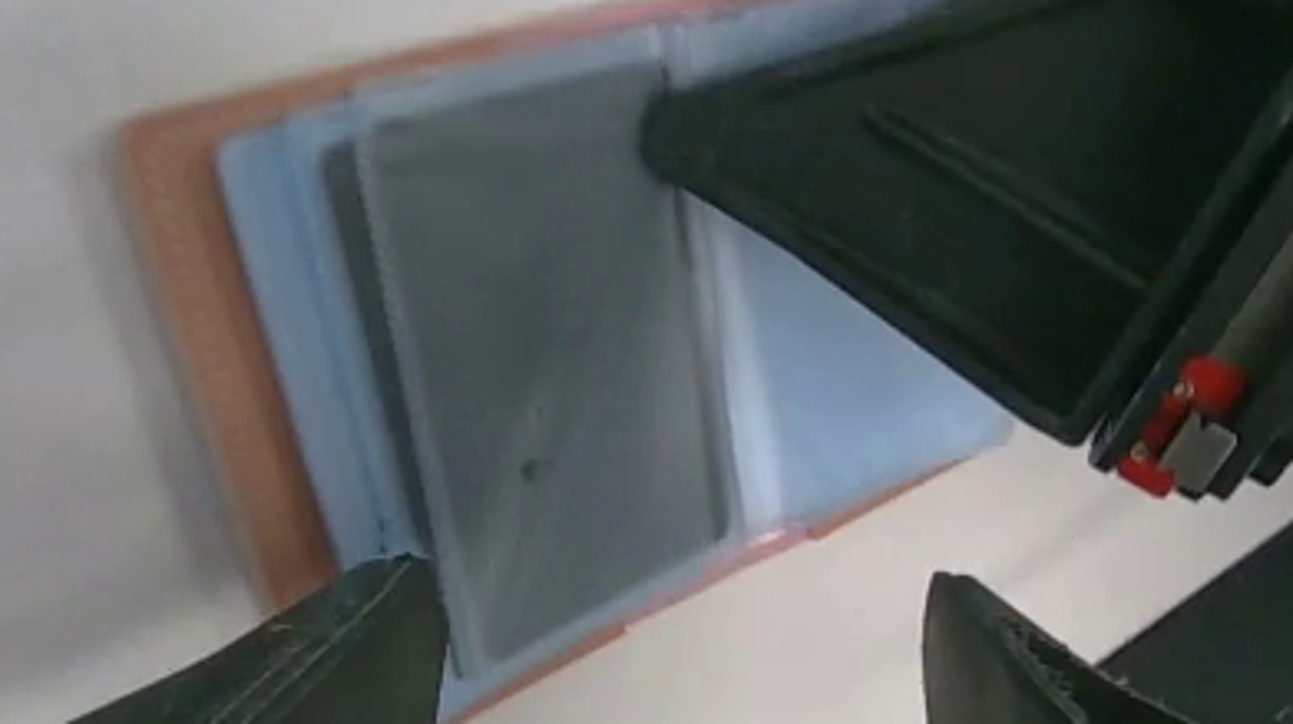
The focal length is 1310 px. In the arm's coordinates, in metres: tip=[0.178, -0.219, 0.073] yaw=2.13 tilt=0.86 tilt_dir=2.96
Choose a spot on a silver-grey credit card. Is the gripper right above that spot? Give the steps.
Silver-grey credit card: at (540, 348)
Where the gripper would land: (407, 434)
Gap right in the picture ≈ 0.022 m
Gap up in the picture ≈ 0.010 m
Picture right, in the arm's axes = (cos(yaw), sin(yaw)) = (cos(2.13), sin(2.13)) = (-0.531, 0.848)
Picture up, in the arm's axes = (-sin(yaw), cos(yaw)) = (-0.848, -0.531)
Move = gap right × picture right + gap up × picture up = 0.022 × (-0.531, 0.848) + 0.010 × (-0.848, -0.531) = (-0.020, 0.013) m
Goal = tip + move = (0.178, -0.219) + (-0.020, 0.013) = (0.158, -0.206) m
Length of the move = √((-0.020)² + 0.013²) = 0.024 m
Lined up (within 0.02 m)? 0.024 ≥ 0.02, so no
